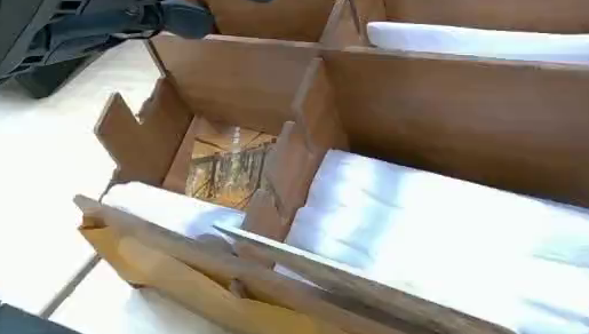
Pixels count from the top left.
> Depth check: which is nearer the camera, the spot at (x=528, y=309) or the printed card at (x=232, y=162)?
spot at (x=528, y=309)
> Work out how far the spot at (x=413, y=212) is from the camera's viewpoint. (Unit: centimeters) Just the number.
16.4
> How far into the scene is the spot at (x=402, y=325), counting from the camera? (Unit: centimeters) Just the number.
12.7
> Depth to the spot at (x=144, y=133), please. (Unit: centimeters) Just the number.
24.3
